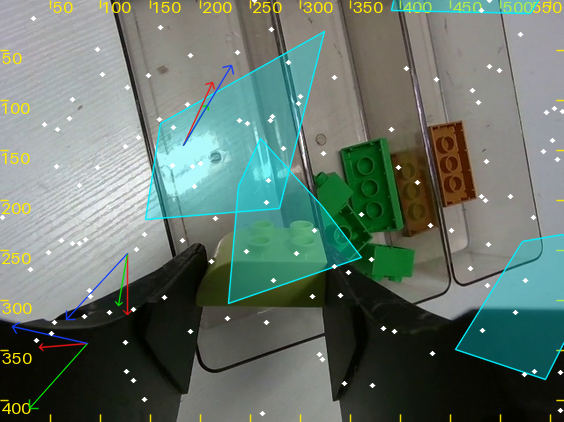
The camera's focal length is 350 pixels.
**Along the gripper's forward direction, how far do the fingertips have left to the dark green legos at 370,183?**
9.1cm.

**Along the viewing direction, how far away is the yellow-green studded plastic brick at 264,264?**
About 12.5cm from the camera.

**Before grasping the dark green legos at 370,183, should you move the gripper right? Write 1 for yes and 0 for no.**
1

